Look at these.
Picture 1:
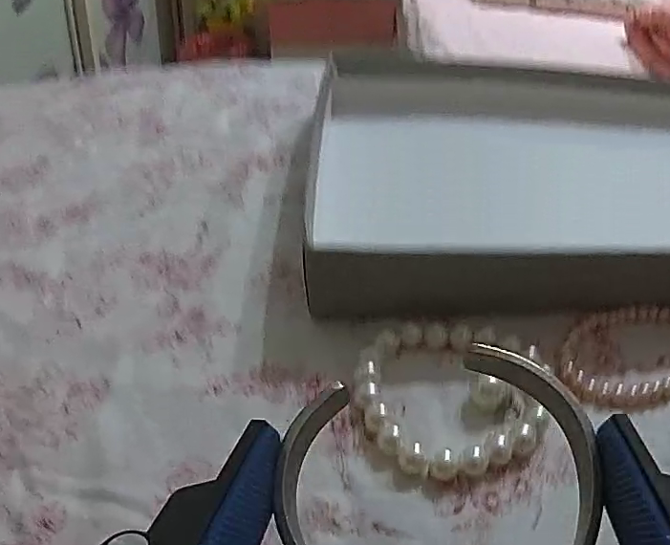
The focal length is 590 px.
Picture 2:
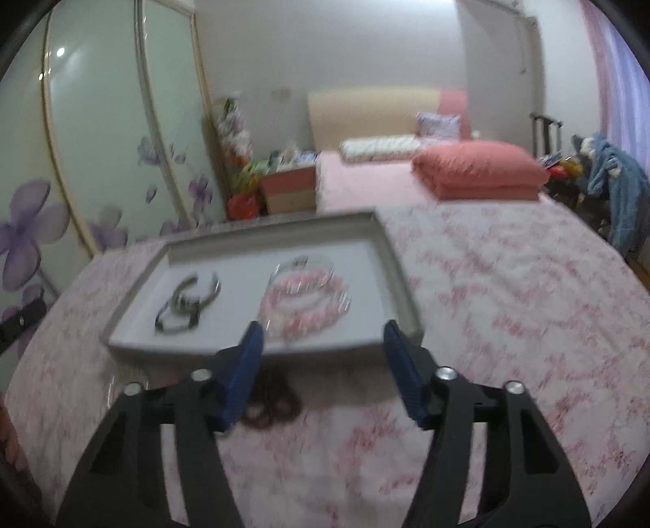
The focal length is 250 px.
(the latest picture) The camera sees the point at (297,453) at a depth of thirteen centimetres.
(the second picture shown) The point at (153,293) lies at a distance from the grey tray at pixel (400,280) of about thirty-two centimetres.
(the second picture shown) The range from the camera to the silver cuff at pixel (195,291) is twenty-eight centimetres.
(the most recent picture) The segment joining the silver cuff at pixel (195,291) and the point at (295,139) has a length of two hundred five centimetres.
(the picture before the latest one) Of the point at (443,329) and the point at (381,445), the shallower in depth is the point at (381,445).
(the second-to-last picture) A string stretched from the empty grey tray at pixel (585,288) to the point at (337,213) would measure twelve centimetres.
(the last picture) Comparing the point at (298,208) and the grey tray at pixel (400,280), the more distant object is the point at (298,208).
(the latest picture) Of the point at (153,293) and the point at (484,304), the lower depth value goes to the point at (484,304).
